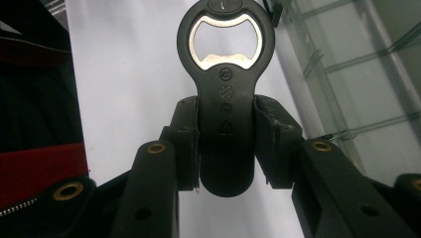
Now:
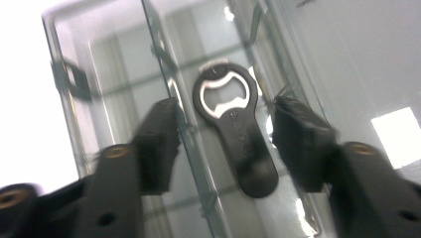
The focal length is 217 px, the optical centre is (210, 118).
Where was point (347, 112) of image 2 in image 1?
out of view
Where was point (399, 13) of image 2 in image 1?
out of view
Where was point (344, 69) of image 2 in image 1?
out of view
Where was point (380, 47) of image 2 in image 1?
out of view
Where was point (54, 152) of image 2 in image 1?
hidden
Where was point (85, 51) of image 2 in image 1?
out of view
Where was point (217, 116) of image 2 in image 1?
moved
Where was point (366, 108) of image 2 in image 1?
out of view
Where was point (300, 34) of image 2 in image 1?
out of view
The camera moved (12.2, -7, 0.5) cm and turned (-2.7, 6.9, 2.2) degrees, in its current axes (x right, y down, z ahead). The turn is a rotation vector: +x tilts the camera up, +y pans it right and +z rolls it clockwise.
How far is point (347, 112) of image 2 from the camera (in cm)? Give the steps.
Match in image 1: out of view, so can't triangulate
Estimated depth ≈ 15.1 cm
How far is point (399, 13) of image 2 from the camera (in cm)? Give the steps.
Match in image 1: out of view, so can't triangulate
Estimated depth ≈ 15.5 cm
